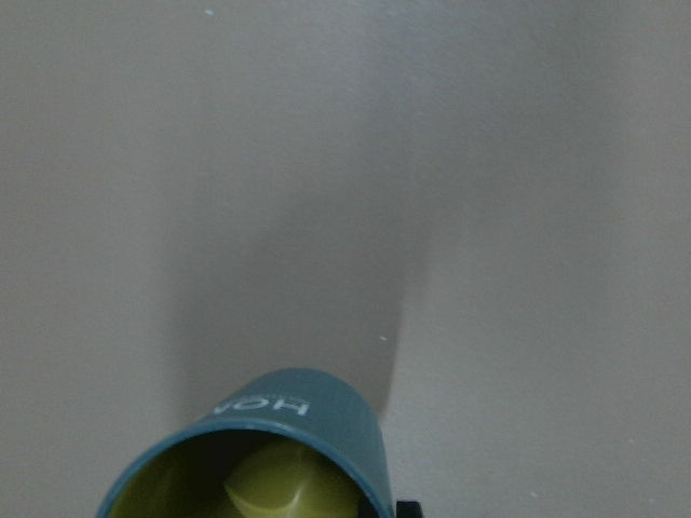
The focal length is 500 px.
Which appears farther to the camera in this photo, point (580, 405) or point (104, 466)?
point (104, 466)

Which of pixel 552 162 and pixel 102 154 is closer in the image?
pixel 552 162

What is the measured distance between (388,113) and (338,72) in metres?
0.03

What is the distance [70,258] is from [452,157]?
0.20m

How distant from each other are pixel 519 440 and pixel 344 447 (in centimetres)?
13.8

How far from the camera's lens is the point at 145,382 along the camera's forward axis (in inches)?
10.44

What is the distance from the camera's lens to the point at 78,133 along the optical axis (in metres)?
0.26

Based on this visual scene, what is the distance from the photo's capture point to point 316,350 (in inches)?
10.03

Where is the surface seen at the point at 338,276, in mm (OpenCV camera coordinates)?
(-4, 10, 251)

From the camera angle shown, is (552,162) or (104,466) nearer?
(552,162)

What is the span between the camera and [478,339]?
0.807 feet

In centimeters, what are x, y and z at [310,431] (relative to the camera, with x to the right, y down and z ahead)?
(-1.0, 4.9, 14.2)

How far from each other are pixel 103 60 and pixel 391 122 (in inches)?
5.97

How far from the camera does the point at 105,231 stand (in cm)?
26.2

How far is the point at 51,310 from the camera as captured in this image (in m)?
0.27

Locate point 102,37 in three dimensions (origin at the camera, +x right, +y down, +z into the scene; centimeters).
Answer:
(-12.6, -11.3, 25.5)

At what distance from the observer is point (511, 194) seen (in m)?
0.24

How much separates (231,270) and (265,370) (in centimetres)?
5.5

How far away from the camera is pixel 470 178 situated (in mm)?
241

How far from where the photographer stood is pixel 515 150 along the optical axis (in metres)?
0.24

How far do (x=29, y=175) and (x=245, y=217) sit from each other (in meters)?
0.12
